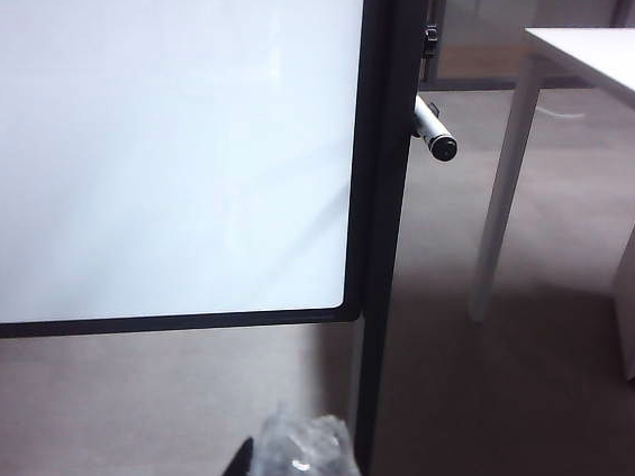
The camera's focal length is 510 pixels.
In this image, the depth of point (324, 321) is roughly 45.5 cm.
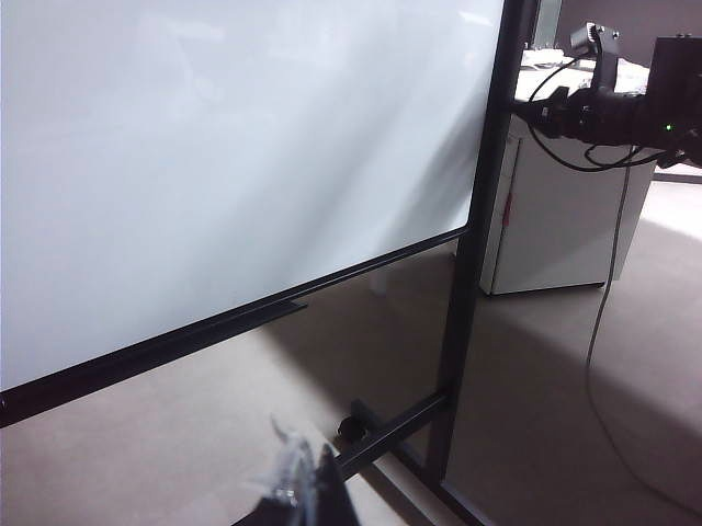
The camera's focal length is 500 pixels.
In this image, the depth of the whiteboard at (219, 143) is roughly 44.2 cm.
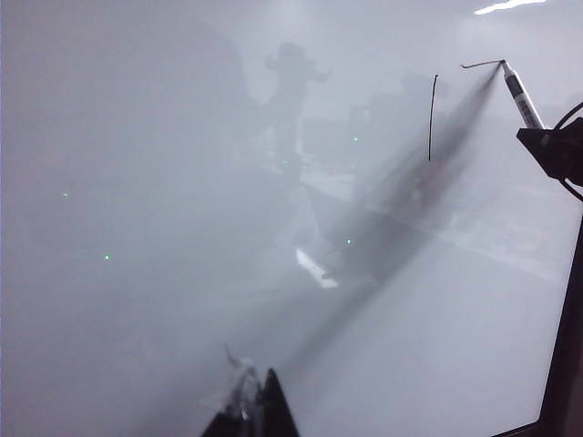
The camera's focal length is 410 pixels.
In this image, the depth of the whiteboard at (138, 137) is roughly 34.7 cm.
